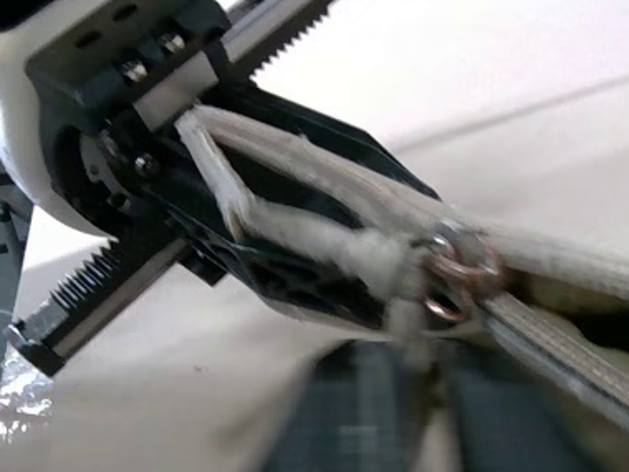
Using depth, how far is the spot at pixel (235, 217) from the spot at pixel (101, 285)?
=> 5.6 centimetres
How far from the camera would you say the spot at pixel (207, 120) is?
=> 12.0 centimetres
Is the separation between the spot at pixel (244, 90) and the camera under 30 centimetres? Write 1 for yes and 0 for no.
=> 1
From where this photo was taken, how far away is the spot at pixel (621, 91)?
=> 27.5 centimetres
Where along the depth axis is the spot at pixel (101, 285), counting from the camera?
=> 15.0 centimetres
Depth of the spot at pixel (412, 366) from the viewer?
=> 8.4 centimetres
